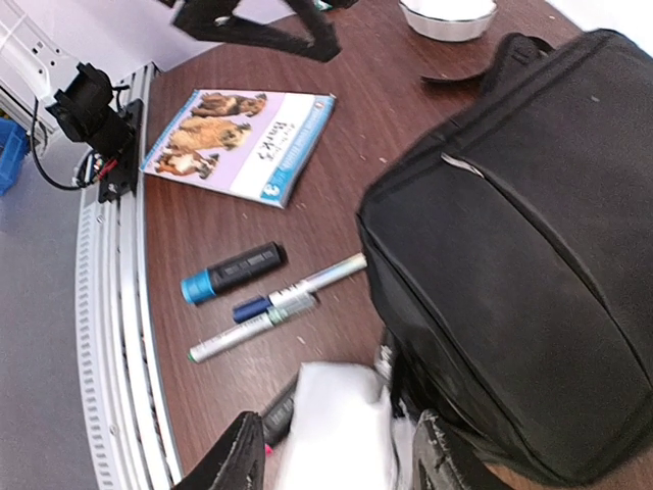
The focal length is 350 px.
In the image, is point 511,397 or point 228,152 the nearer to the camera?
point 511,397

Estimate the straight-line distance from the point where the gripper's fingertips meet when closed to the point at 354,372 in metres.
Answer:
0.14

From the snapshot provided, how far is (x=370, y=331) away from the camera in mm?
284

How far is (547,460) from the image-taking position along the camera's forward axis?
16.7cm

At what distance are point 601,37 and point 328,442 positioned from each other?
472mm

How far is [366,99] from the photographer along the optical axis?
0.39 m

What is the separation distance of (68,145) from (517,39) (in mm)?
762

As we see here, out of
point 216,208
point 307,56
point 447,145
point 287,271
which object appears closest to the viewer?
point 307,56

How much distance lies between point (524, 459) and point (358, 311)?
18.1 cm

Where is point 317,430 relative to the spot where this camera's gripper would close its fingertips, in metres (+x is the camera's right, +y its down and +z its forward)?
(-0.010, 0.066, 0.108)

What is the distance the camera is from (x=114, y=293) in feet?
1.16

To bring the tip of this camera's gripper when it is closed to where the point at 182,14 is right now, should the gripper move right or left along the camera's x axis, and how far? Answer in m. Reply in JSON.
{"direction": "left", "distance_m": 0.073}

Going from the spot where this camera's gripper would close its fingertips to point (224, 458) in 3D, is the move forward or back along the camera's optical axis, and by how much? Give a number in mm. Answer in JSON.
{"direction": "back", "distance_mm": 27}

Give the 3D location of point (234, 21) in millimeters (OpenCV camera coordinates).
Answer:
(-49, -112, 146)

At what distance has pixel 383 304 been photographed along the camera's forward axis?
0.782ft

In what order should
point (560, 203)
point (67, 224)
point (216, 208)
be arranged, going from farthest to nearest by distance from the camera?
point (67, 224) → point (216, 208) → point (560, 203)

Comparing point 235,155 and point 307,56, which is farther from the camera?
point 235,155

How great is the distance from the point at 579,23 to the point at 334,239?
1.770 ft

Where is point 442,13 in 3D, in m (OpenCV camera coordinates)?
(0.146, -0.301, 0.370)

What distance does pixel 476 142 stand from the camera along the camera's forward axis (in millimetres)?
272

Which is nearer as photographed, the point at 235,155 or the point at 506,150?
the point at 506,150

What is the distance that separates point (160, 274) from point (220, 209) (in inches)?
3.90

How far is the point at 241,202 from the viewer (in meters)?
0.36

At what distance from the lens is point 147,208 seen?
0.39m

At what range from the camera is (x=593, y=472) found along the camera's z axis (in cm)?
15.5

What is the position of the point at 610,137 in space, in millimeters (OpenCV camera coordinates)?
(262, -99, 240)

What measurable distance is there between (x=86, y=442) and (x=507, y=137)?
0.55 meters
